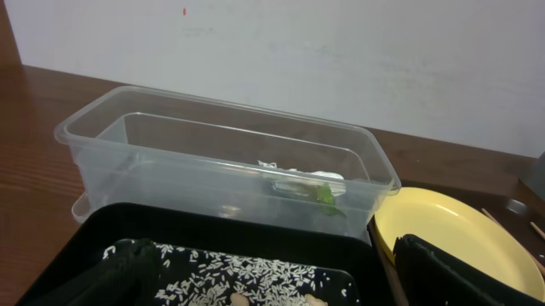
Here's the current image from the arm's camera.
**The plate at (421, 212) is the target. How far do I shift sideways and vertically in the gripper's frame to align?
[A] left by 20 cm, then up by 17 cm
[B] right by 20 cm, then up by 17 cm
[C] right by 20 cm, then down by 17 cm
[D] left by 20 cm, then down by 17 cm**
[C] right by 20 cm, then down by 17 cm

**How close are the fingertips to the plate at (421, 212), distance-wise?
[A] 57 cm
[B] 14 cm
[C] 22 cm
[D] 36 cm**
[D] 36 cm

